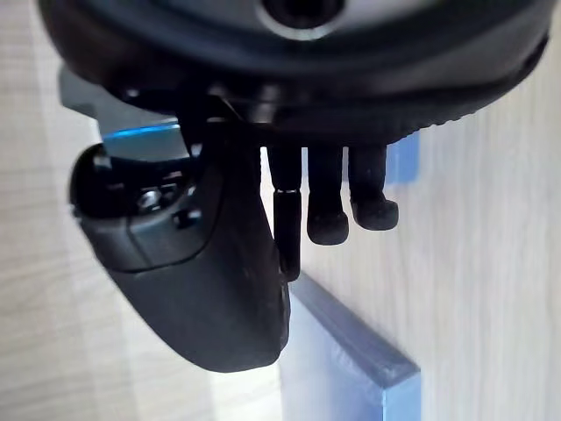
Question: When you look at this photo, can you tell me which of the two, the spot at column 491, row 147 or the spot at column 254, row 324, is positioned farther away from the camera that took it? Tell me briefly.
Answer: The spot at column 491, row 147.

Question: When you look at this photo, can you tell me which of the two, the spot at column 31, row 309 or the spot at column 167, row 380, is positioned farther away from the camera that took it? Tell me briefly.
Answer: The spot at column 167, row 380.

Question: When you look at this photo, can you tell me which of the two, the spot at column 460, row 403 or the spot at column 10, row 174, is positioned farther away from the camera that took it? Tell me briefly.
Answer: The spot at column 10, row 174.

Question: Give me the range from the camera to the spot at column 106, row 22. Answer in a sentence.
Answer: The camera is 3.5 centimeters from the spot at column 106, row 22.

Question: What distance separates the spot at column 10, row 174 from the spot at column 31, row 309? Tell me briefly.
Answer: About 14.1 centimeters.

